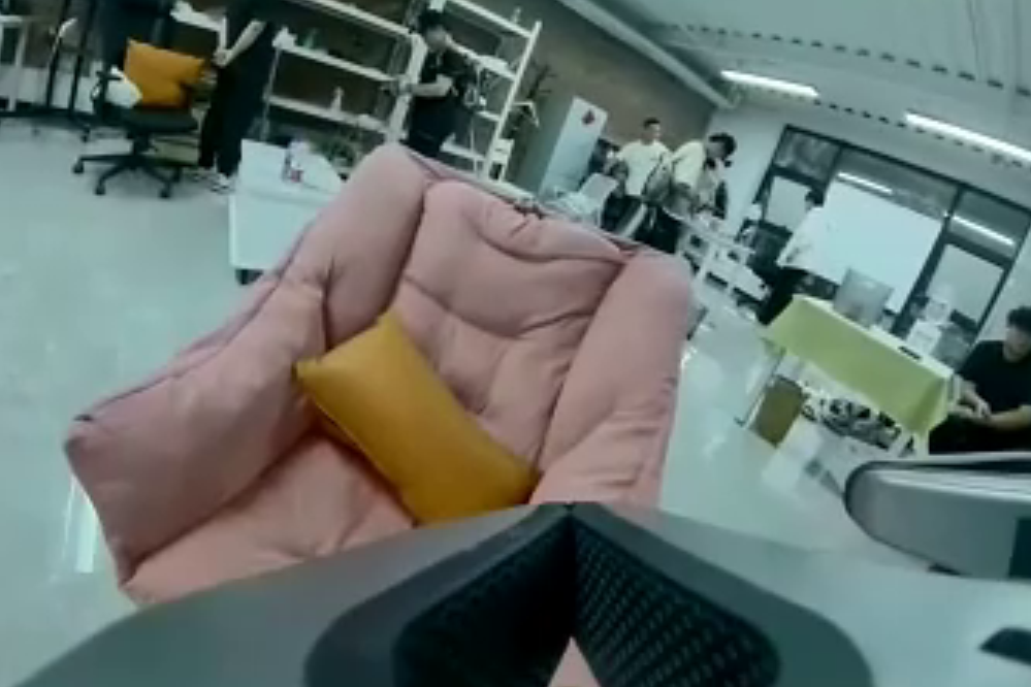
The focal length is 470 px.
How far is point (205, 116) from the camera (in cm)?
240.6
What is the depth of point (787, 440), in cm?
244.7
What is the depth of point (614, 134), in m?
5.44
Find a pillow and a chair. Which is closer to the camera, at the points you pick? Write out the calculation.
Pillow: pixel (407, 419), depth ≈ 59.8 cm
Chair: pixel (208, 431), depth ≈ 43.1 cm
Depths: 43.1 < 59.8
Closer: chair
